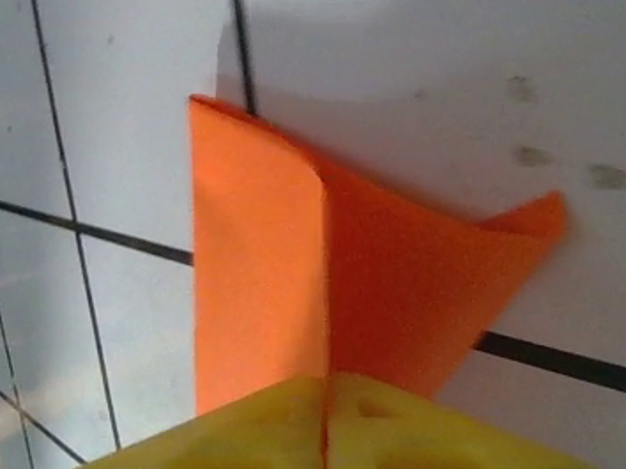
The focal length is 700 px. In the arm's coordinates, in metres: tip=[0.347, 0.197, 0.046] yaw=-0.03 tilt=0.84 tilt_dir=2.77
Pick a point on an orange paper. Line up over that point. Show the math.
Orange paper: pixel (372, 271)
Spot straight below the gripper: (446, 342)
Error right in the image ≈ -0.009 m
Error up in the image ≈ 0.011 m
Image right, in the arm's axes = (cos(yaw), sin(yaw)) = (cos(-0.03), sin(-0.03)) = (1.000, -0.030)
Image up, in the arm's axes = (-sin(yaw), cos(yaw)) = (0.030, 1.000)
Move = error right * image right + error up * image up = -0.009 * (1.000, -0.030) + 0.011 * (0.030, 1.000) = (-0.009, 0.011) m
New position = tip + move = (0.347, 0.197) + (-0.009, 0.011) = (0.338, 0.208) m
Length of the move = sqrt((-0.009)^2 + 0.011^2) = 0.014 m
Already lined up (within 0.02 m)? 0.014 < 0.02, so yes
